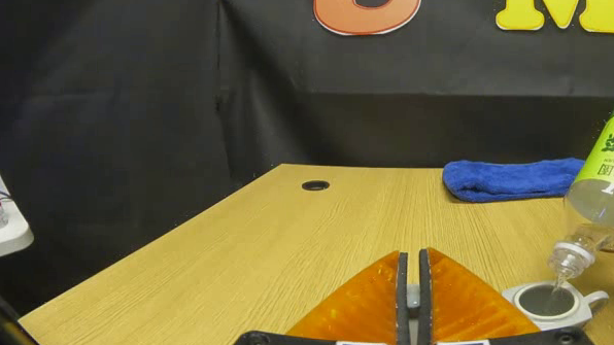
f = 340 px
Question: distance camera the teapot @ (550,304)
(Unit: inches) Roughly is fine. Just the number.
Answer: 6

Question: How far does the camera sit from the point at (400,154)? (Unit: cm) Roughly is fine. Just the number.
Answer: 70

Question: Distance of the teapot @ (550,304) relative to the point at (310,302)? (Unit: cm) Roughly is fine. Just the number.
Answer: 21

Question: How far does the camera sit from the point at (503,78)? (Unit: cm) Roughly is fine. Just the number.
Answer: 55

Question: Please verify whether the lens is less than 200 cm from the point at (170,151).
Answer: yep

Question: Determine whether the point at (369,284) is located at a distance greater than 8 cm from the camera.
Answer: yep

